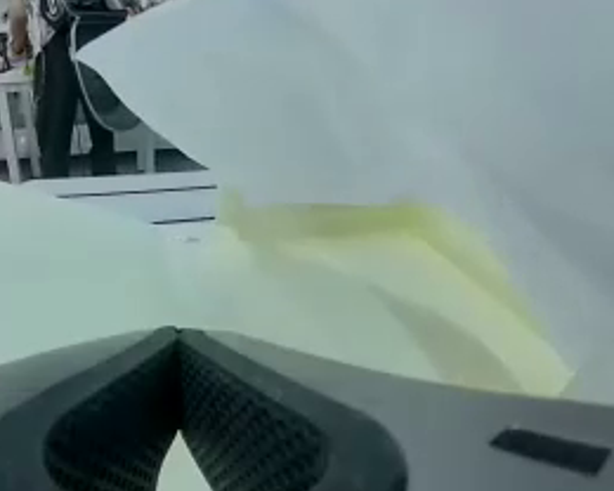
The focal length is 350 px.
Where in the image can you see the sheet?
(473, 128)

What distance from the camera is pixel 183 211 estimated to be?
377 mm

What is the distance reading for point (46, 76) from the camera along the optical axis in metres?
0.91

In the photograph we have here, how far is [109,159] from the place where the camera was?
1348 millimetres

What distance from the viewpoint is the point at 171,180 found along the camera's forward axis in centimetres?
42.3
